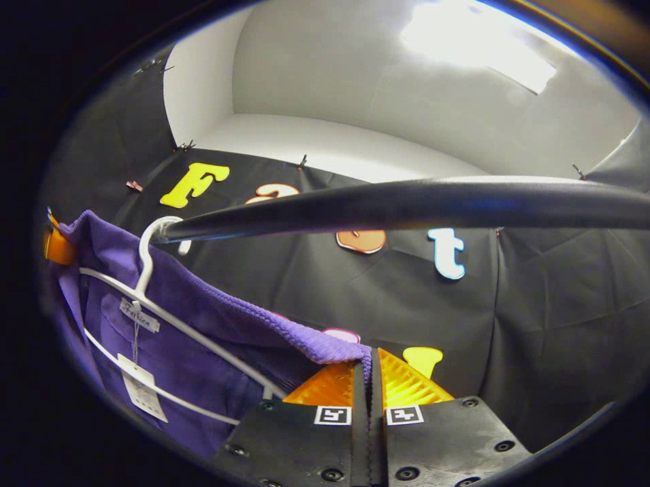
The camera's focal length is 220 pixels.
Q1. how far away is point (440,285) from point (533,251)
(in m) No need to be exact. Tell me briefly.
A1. distance from point (533,251) to point (440,285) is roughly 0.5 m

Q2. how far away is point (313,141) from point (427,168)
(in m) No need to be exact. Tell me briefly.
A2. distance from point (427,168) to point (313,141) is roughly 0.9 m

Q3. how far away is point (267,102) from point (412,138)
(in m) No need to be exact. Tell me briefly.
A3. distance from point (412,138) to point (267,102) is roughly 1.3 m

